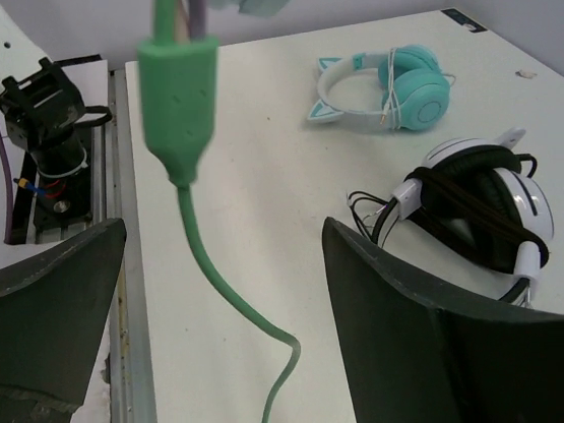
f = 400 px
**Where does the padded ear cup at (488,186) sit laterally compared with the fingertips? Reply in plain English.**
It's 23.9cm right.

**Looking down the gripper's axis, how far ahead of the tips is the padded ear cup at (488,186)? Reply in plain English.**
About 15.3cm along the axis.

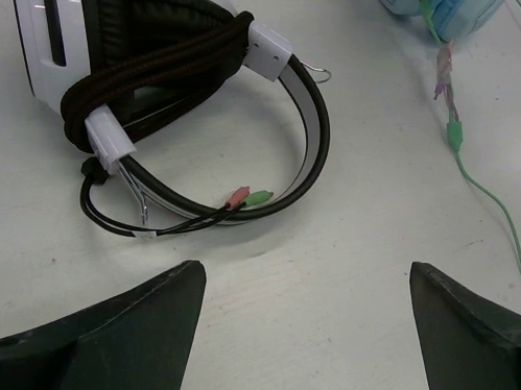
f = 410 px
**Where does the light blue headphones sit laterally compared with the fingertips? Reply in plain English.**
It's 16.0cm right.

**Looking down the gripper's axis, how far ahead of the tips is the light blue headphones? Reply in plain English.**
About 38.2cm along the axis.

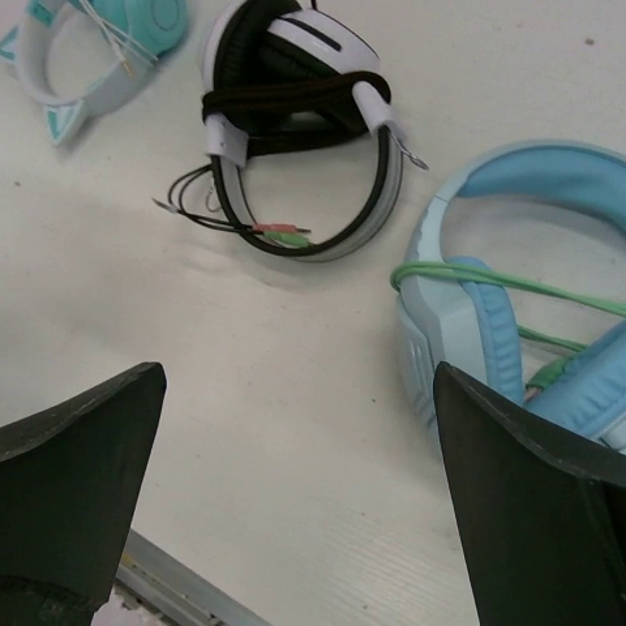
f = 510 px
**Where does the headphones at (142,29) sit laterally compared with the fingertips? Reply in plain English.**
It's 15.4cm left.

**Looking down the gripper's axis, how far ahead of the tips is the padded ear cup at (493,307)? Reply in plain English.**
About 9.1cm along the axis.

